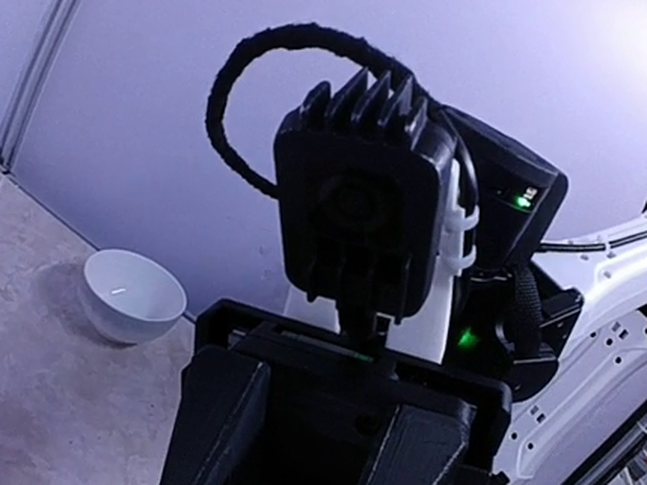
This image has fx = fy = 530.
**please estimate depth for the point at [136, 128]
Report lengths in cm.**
69.8cm

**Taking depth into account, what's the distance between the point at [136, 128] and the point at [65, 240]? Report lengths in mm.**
182mm

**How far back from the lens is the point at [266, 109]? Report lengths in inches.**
25.7in

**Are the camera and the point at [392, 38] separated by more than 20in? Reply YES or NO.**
YES

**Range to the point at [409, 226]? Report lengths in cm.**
10.8cm

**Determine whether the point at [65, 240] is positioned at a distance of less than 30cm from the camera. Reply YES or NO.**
NO

